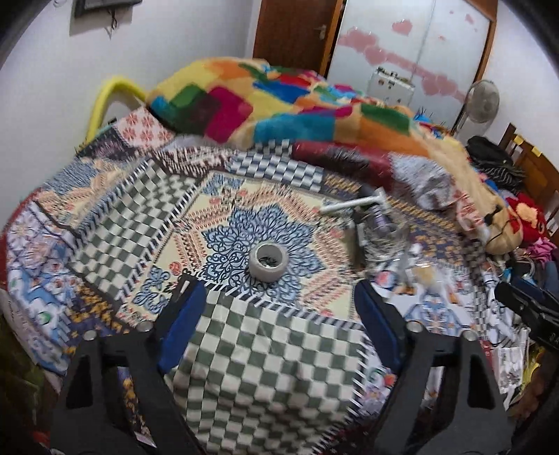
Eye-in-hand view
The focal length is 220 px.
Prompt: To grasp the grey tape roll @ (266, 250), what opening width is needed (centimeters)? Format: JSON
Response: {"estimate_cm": 3.6}

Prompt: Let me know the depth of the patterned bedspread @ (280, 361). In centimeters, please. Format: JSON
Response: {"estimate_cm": 15.9}

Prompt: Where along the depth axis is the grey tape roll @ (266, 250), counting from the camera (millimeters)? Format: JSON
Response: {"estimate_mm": 210}

